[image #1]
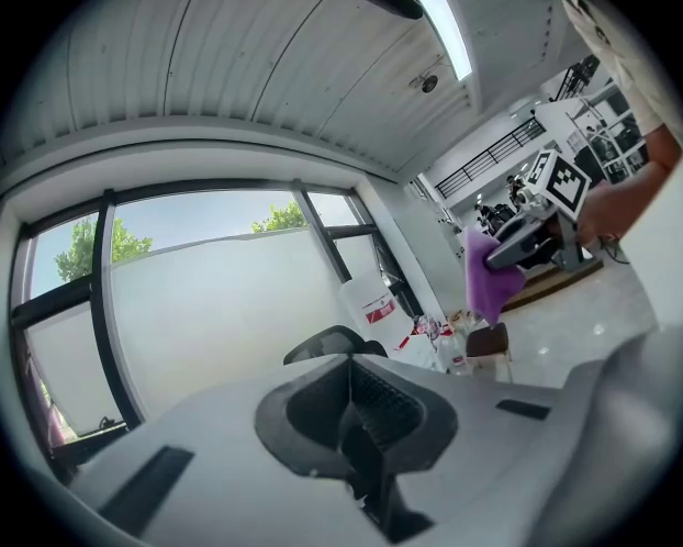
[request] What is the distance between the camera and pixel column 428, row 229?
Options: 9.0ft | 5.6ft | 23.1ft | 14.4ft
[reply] 5.6ft
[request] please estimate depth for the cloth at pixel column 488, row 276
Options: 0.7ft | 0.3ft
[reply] 0.7ft
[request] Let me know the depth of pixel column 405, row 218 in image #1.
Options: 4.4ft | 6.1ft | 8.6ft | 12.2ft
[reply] 6.1ft
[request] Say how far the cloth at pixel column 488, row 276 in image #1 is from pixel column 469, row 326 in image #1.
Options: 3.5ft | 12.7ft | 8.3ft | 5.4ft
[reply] 5.4ft
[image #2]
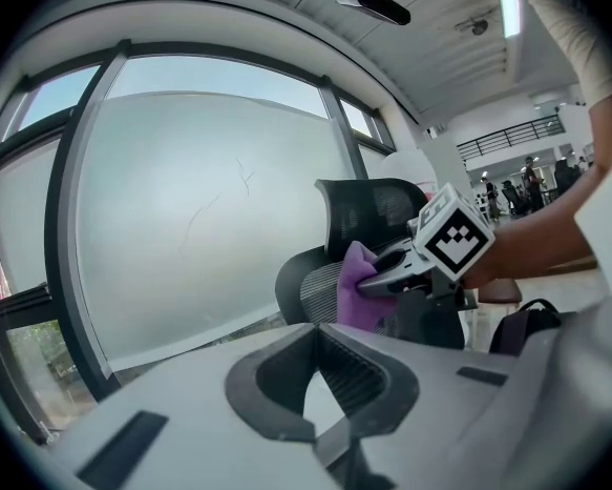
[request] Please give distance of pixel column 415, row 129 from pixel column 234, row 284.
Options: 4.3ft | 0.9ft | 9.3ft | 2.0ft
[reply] 9.3ft
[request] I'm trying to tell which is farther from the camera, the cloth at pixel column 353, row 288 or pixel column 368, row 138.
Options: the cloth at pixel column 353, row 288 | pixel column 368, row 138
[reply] pixel column 368, row 138
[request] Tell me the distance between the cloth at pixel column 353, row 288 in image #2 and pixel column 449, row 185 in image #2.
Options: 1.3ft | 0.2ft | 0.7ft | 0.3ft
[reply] 0.7ft
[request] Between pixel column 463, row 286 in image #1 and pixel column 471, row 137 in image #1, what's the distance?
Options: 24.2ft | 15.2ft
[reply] 24.2ft
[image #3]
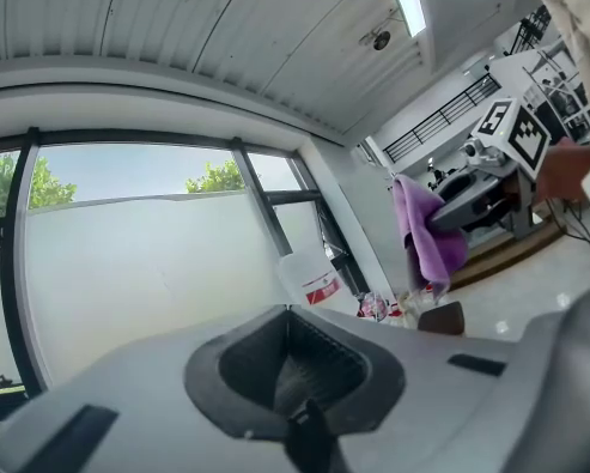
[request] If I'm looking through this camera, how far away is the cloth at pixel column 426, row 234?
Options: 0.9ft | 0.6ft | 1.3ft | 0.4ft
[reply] 0.6ft
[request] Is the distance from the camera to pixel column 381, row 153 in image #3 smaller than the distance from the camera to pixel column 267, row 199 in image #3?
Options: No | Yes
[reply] No
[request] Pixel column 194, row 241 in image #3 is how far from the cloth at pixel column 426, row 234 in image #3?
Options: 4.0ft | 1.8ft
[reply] 4.0ft
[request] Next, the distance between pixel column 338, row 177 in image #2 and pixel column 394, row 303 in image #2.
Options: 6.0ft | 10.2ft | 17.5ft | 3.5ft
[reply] 3.5ft
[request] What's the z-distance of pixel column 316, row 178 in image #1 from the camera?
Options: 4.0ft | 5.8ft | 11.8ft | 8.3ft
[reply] 5.8ft
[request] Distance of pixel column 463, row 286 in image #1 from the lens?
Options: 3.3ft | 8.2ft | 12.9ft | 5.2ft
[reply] 5.2ft
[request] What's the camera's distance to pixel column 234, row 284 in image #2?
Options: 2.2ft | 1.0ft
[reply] 2.2ft
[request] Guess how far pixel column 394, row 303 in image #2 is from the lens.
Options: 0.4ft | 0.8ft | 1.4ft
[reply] 0.8ft
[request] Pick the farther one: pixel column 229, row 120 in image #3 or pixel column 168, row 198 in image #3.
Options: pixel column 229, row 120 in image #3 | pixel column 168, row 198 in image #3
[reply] pixel column 229, row 120 in image #3
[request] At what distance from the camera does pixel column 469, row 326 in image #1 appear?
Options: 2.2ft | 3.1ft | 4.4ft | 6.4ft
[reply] 4.4ft
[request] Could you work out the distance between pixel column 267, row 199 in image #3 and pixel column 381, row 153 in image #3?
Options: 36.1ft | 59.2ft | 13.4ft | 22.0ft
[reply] 22.0ft
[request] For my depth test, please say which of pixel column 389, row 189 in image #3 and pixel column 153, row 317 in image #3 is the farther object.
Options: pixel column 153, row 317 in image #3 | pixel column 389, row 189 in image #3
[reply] pixel column 389, row 189 in image #3
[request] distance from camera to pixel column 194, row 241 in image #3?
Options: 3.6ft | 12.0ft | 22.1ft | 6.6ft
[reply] 3.6ft
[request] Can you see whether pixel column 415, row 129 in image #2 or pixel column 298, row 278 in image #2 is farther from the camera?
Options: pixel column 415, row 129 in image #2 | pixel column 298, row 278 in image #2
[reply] pixel column 415, row 129 in image #2
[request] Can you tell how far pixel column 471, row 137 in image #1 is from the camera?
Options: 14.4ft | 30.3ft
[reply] 14.4ft
